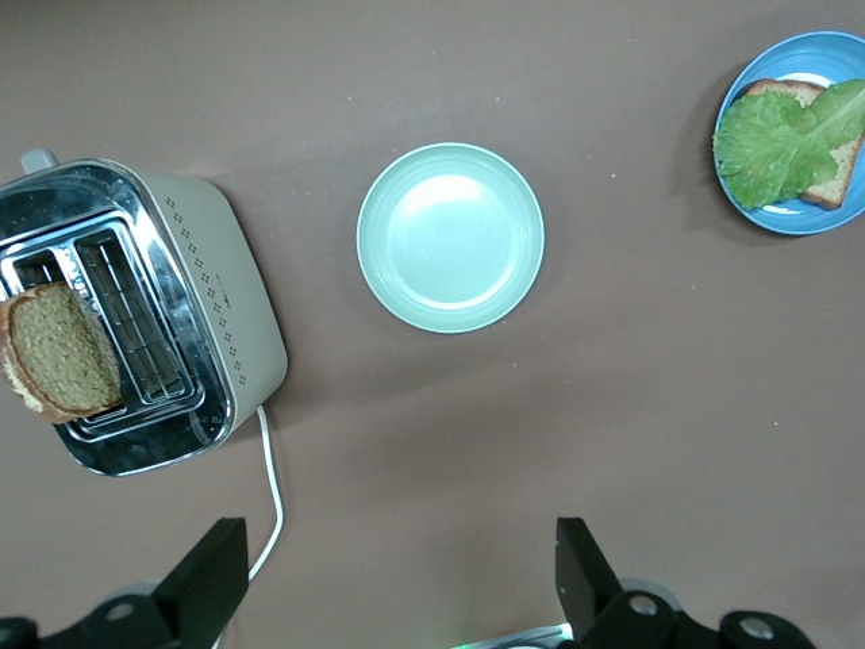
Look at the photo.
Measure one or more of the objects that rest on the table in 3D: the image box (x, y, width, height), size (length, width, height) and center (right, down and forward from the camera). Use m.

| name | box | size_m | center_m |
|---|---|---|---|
| mint green plate | [357, 143, 188, 191] | [0.195, 0.194, 0.020] | [0.019, -0.091, 0.572] |

